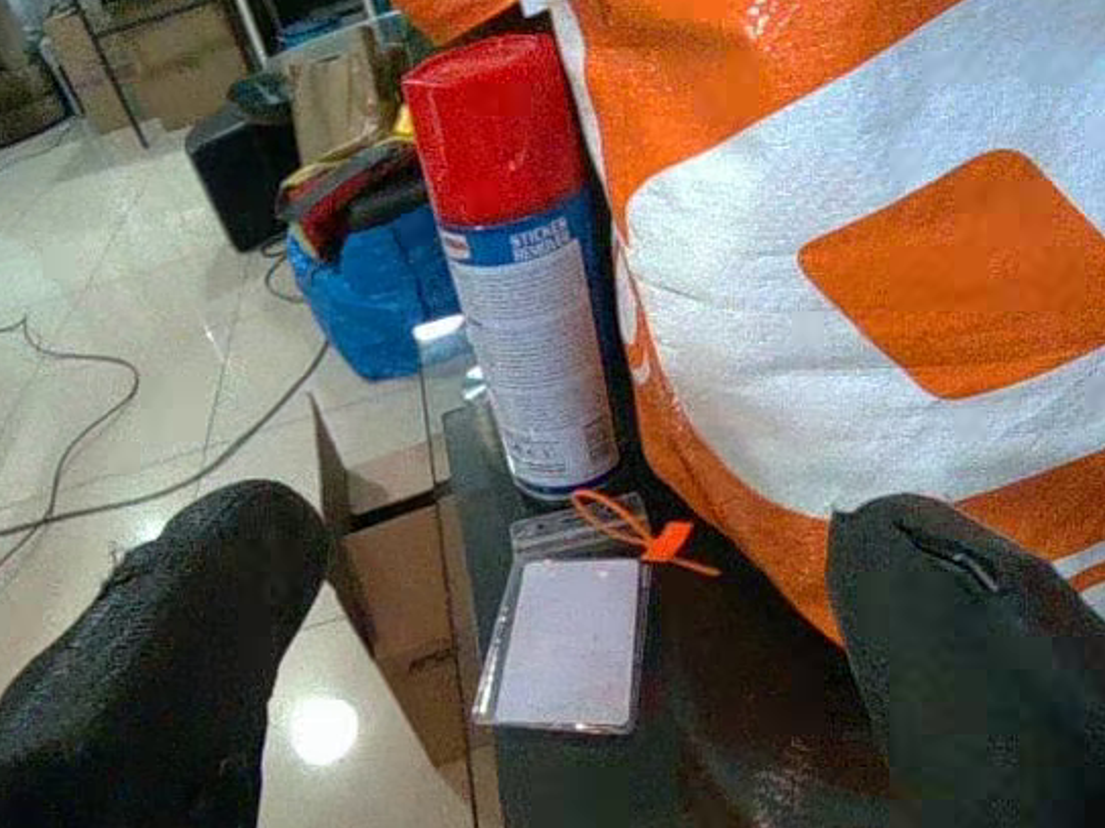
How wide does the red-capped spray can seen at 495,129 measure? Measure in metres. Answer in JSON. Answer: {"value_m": 0.060}
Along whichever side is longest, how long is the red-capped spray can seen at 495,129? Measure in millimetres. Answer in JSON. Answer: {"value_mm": 199}
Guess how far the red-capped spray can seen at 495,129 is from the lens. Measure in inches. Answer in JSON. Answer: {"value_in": 11.8}
